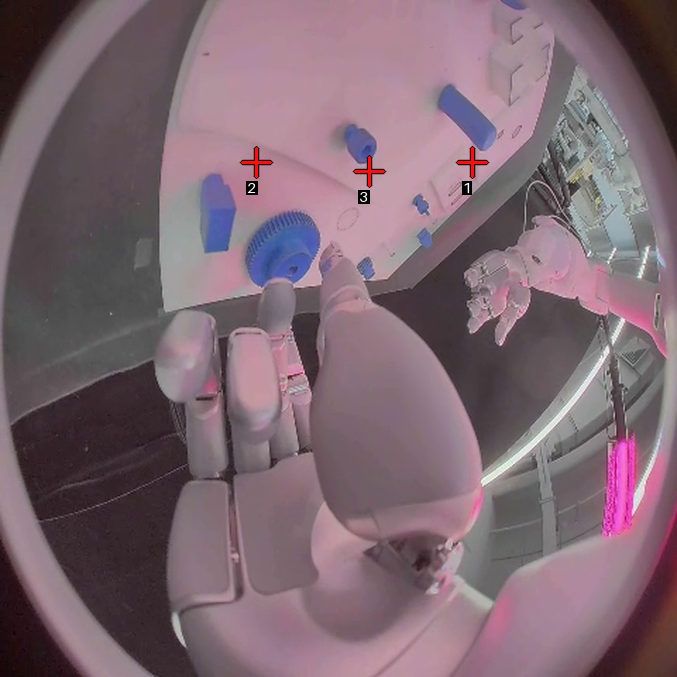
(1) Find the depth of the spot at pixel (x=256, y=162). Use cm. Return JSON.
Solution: {"answer_cm": 8.2}
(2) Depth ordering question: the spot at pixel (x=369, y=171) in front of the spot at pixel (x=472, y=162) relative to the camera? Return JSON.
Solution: {"answer": true}
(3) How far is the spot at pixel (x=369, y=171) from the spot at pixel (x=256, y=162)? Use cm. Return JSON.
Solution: {"answer_cm": 7.8}
